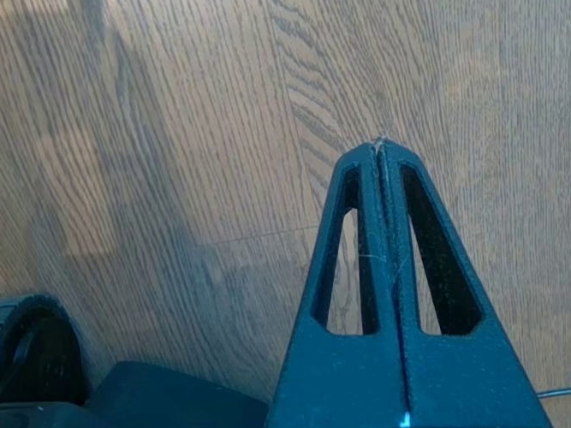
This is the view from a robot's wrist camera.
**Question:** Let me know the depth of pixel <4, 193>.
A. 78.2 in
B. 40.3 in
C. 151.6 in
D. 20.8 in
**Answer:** D

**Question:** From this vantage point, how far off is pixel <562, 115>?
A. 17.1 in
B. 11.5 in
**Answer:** A

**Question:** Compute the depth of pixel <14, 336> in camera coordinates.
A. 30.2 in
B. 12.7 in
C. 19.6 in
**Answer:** C

